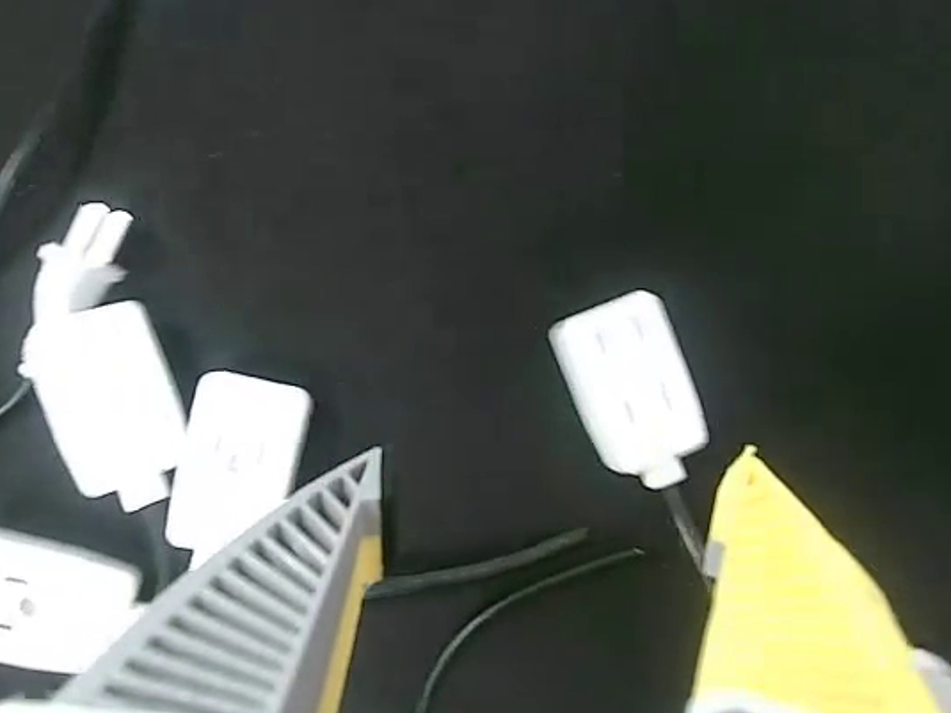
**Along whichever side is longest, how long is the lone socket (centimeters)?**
In the real world, the longest dimension of the lone socket is about 5.9 cm.

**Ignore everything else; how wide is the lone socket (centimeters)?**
The estimated width of the lone socket is 3.5 cm.

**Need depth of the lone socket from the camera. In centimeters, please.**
The distance between the lens and the lone socket is 24.0 cm.

